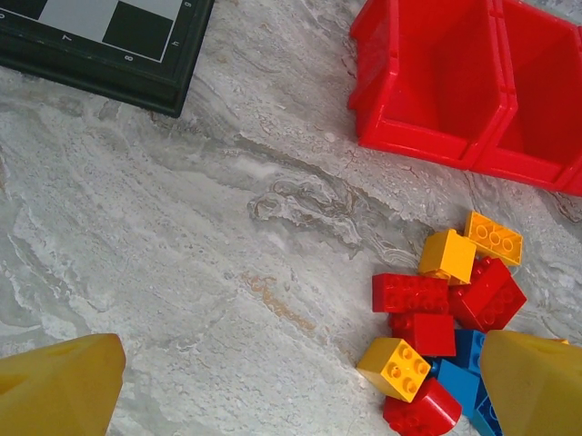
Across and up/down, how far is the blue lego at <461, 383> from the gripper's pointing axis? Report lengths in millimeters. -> right by 127 mm and down by 164 mm
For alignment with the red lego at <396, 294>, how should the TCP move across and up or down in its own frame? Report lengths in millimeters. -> right by 81 mm and down by 112 mm
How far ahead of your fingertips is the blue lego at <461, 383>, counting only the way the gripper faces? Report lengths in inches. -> about 5.0 in
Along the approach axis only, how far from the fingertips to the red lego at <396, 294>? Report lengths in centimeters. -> about 17.0 cm
